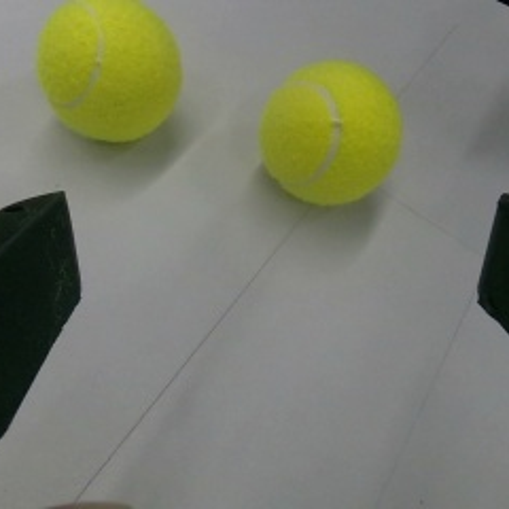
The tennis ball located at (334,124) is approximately 0.06 m in width.
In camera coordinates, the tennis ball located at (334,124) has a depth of 0.19 m.
